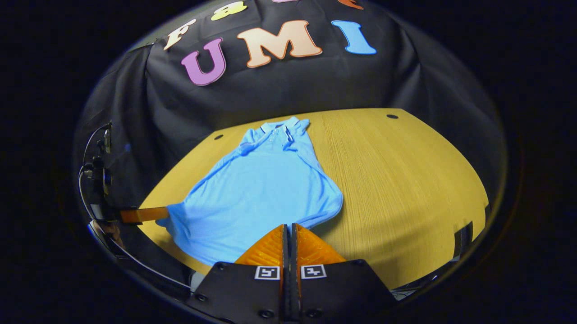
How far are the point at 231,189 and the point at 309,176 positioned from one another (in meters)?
0.18

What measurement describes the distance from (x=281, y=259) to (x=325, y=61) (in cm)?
75.1

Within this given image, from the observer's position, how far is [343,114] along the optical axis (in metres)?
0.57

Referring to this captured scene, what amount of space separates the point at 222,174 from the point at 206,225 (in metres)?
0.18

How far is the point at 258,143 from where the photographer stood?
18.46 inches

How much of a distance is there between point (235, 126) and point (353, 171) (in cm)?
70.3

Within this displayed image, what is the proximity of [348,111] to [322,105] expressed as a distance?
13.3cm

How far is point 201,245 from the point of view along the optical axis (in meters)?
0.19

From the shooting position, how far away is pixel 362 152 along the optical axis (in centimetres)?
32.1

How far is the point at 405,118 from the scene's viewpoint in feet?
1.43

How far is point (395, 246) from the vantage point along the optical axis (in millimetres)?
130

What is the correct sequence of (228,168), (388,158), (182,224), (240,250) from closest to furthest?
(240,250) → (182,224) → (388,158) → (228,168)

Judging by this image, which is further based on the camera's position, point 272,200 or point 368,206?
point 272,200

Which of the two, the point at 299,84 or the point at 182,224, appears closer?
the point at 182,224

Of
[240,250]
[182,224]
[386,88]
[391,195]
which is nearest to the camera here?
[240,250]

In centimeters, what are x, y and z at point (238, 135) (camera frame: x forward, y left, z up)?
(61.6, 23.1, 15.9)

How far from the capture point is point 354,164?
0.30 m

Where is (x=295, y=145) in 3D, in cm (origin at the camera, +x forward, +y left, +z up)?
(39.8, -1.7, 6.6)

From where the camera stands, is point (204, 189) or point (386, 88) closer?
point (204, 189)

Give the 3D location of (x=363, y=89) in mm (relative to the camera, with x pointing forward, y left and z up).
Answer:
(541, -362, 421)

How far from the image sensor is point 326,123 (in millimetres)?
521

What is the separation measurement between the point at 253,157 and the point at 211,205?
198 millimetres

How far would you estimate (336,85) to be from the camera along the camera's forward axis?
550mm
